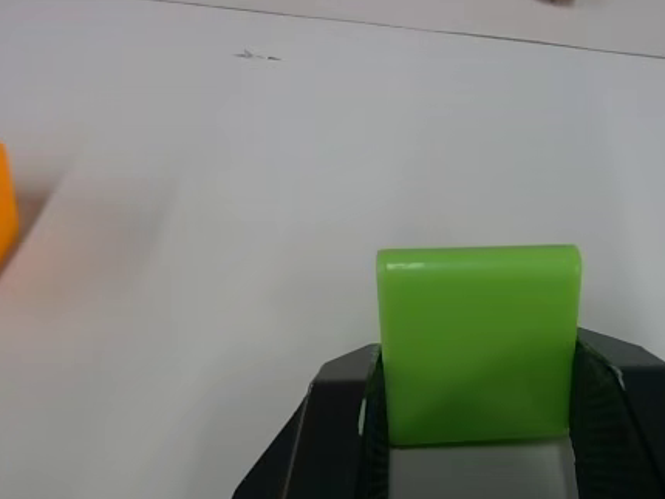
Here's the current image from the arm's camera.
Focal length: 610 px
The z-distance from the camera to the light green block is 87 mm.
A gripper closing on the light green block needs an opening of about 28 mm.
